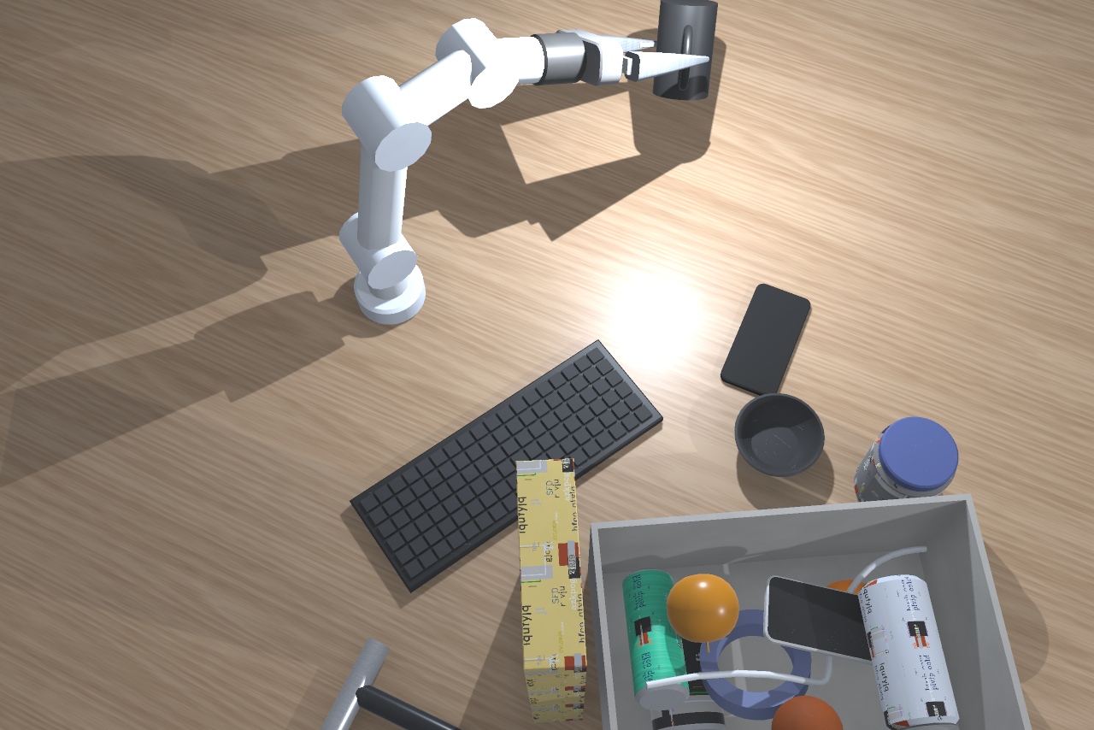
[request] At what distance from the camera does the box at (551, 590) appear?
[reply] 93 cm
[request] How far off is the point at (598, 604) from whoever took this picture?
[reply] 105 cm
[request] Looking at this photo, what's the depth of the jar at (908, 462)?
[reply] 117 cm
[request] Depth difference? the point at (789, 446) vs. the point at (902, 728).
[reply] 30 cm
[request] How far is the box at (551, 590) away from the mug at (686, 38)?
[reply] 69 cm
